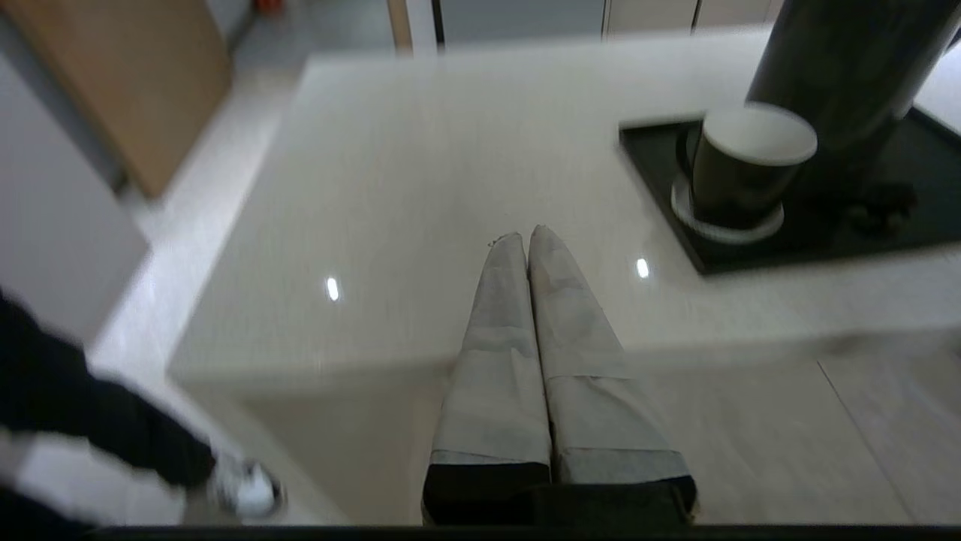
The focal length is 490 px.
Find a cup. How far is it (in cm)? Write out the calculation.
Position in the image: (759, 140)
Endpoints: (696, 218), (774, 106)
Size in pixels = √((774 - 696)² + (218 - 106)²) = 136 px
Physical size ≈ 11.6 cm
Depth = focal length · physical size / size in pixels = 490 · 11.6 / 136 = 41.8 cm
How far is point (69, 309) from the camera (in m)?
1.205
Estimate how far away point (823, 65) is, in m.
0.417
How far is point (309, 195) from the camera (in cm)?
52.7
